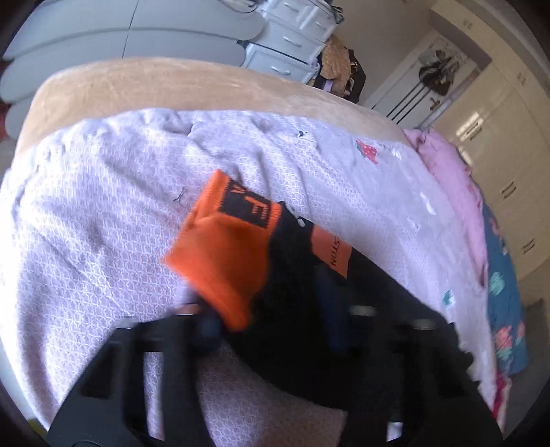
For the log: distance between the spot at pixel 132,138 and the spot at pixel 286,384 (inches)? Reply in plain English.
The distance of the spot at pixel 132,138 from the spot at pixel 286,384 is about 7.5 in.
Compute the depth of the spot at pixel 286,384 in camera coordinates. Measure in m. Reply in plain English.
Along the camera's viewing axis, the spot at pixel 286,384 is 0.093 m out.
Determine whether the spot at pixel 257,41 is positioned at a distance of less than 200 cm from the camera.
yep
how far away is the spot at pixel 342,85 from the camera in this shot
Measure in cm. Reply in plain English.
Seen from the camera, the spot at pixel 342,85 lies at a depth of 125.4 cm.
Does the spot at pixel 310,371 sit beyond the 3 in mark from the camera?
yep
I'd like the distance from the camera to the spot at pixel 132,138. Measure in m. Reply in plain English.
The spot at pixel 132,138 sits 0.121 m from the camera.
